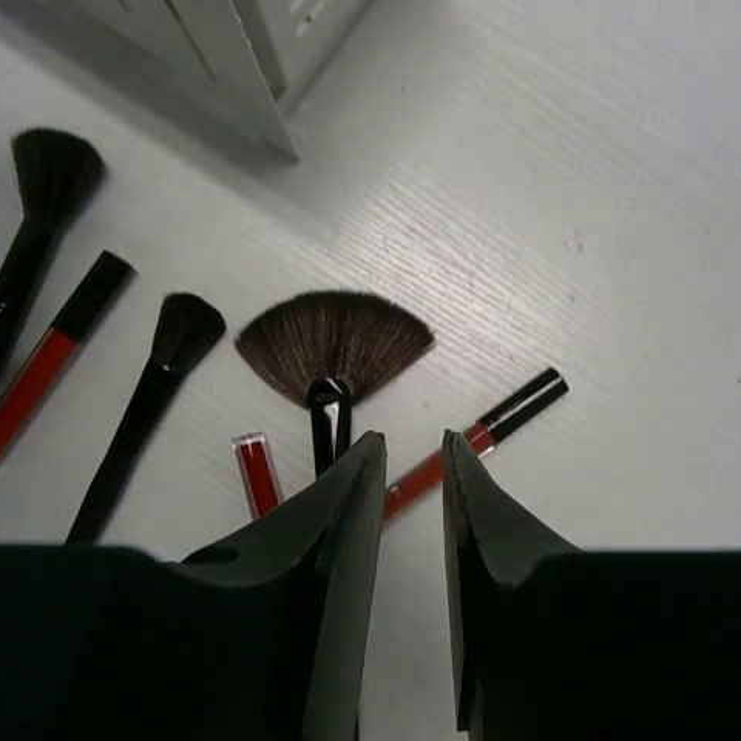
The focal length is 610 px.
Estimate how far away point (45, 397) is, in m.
0.254
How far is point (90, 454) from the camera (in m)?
0.253
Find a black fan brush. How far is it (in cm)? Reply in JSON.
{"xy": [326, 348], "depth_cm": 25.3}
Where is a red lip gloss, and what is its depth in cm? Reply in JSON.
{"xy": [110, 274], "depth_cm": 25.0}
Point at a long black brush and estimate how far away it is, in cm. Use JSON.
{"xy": [59, 169], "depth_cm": 25.1}
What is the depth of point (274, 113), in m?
0.224
